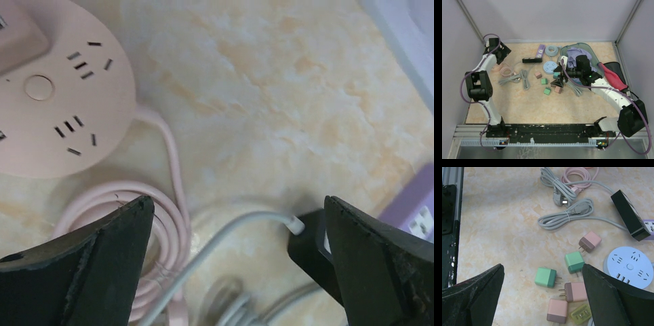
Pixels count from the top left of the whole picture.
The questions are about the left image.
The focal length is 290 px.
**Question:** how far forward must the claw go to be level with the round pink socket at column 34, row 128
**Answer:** Around 4.6 cm

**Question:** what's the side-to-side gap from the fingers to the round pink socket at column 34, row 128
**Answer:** Left 12.2 cm

